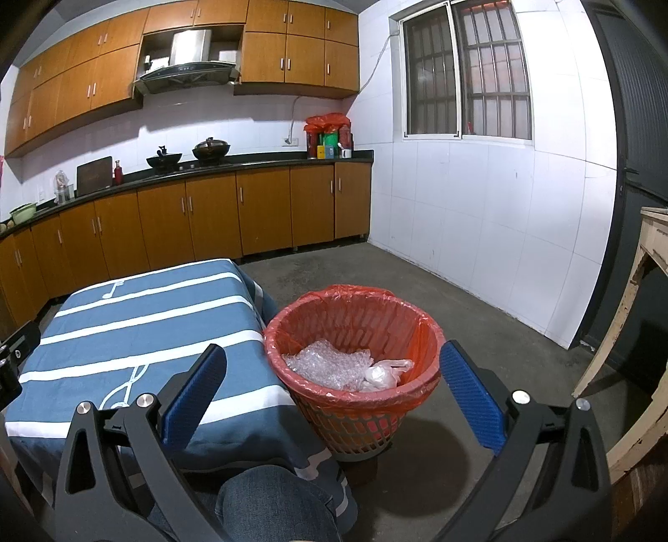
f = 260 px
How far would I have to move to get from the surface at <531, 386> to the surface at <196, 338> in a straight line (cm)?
115.8 cm
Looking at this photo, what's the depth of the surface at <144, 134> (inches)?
60.5 in
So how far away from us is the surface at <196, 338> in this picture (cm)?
35.9 cm
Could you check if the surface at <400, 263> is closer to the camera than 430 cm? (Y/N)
Y
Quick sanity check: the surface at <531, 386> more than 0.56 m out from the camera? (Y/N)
Y
